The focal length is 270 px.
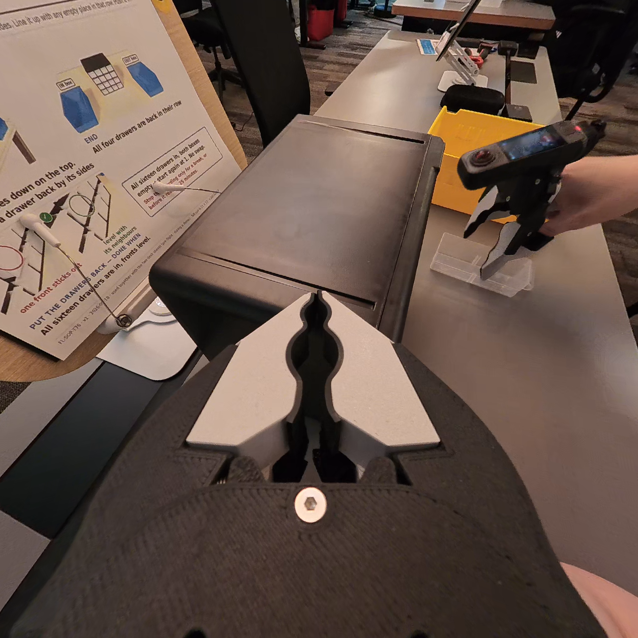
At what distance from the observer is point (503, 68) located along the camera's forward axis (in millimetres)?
1112

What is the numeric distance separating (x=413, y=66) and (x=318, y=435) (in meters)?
1.491

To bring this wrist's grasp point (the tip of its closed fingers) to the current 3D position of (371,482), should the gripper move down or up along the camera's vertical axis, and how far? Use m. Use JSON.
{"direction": "down", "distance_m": 0.049}

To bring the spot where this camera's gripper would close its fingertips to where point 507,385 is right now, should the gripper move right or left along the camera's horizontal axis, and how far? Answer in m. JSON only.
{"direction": "right", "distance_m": 0.249}

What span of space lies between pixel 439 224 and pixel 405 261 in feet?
1.402

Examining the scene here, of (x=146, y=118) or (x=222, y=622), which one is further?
(x=146, y=118)

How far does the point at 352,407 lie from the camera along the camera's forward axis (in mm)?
73

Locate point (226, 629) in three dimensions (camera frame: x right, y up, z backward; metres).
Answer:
(-0.013, -0.044, -0.038)

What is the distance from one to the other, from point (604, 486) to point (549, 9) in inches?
83.97

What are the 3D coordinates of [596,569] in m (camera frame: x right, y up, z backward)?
(0.266, -0.239, -0.256)

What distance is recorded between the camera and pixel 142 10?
23.6cm

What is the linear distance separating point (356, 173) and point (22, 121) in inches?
9.35

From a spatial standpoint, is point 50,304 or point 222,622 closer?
point 222,622

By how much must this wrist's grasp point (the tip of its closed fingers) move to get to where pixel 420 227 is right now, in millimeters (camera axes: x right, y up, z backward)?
(75, 53, -43)

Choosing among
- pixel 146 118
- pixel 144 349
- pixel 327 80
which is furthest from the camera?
pixel 327 80

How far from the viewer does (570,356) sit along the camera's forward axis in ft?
1.242

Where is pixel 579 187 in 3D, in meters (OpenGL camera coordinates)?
(0.302, 0.153, -0.311)

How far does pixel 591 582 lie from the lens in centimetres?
21.7

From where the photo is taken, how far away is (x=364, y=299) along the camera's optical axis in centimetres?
15.9

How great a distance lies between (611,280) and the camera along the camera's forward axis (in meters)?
0.458

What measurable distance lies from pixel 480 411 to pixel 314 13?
16.084ft

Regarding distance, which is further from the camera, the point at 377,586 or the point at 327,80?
the point at 327,80

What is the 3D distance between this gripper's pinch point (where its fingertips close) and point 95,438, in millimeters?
338

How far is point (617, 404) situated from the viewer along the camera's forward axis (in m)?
0.342

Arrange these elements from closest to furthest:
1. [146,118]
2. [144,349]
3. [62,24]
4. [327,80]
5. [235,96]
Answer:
[62,24], [146,118], [144,349], [235,96], [327,80]

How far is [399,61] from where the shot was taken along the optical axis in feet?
3.792

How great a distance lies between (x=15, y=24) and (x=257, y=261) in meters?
0.219
